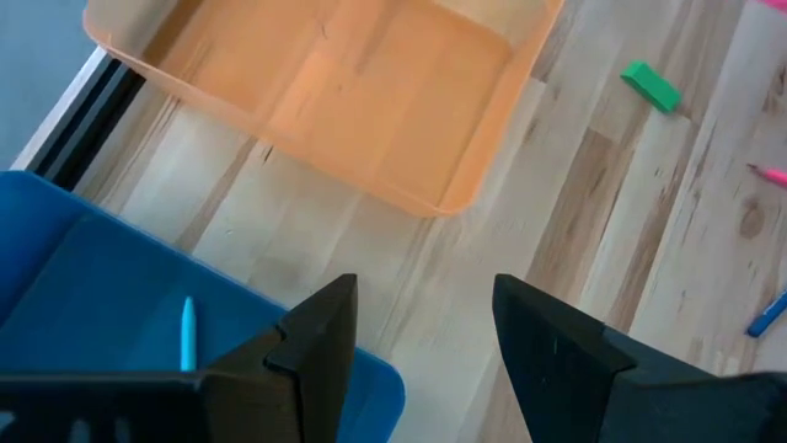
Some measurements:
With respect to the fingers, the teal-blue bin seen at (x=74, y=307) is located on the left.
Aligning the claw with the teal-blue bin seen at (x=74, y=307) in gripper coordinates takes 22.7 cm left and 8.7 cm down.
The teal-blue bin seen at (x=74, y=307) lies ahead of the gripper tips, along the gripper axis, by 13.3 cm.
